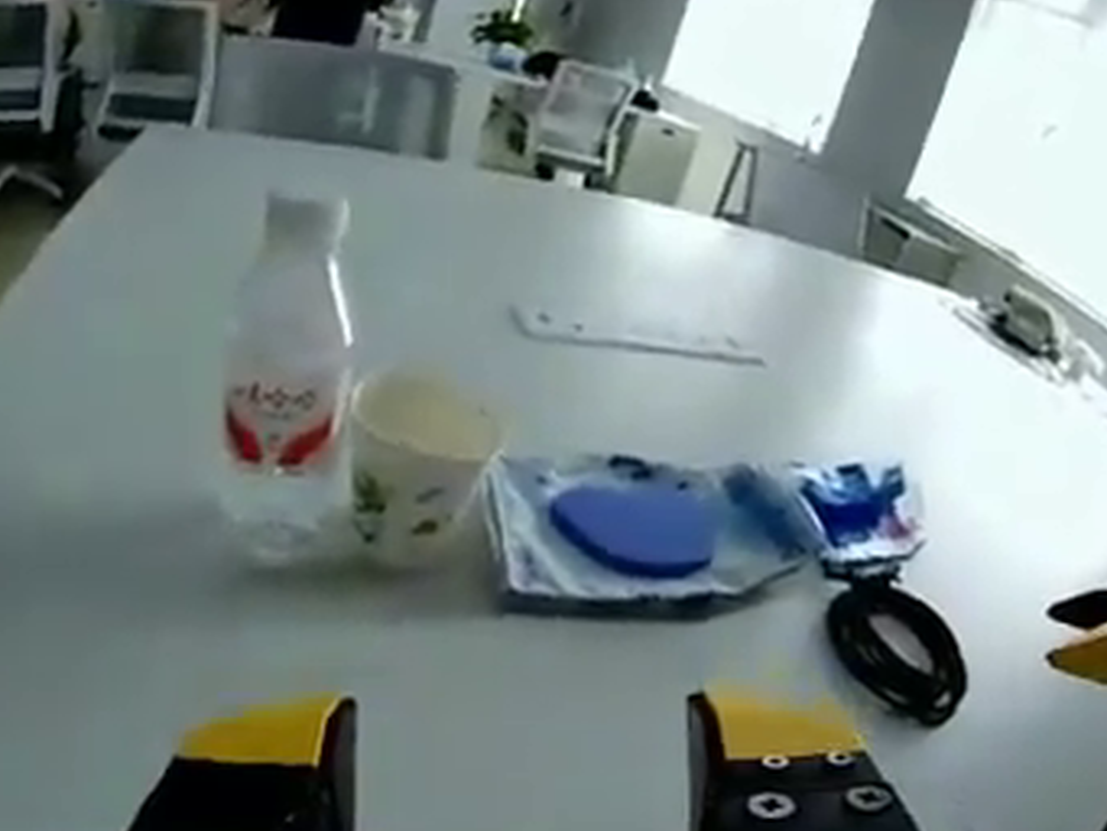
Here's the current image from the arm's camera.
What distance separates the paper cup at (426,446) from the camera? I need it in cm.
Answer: Approximately 31.3 cm.
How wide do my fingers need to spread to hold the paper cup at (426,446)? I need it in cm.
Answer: 5.8 cm wide.
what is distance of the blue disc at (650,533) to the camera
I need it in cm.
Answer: 38.7 cm, roughly.
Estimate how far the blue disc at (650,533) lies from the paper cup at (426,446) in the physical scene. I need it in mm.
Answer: I get 150 mm.
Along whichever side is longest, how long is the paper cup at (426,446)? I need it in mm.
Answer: It measures roughly 88 mm.
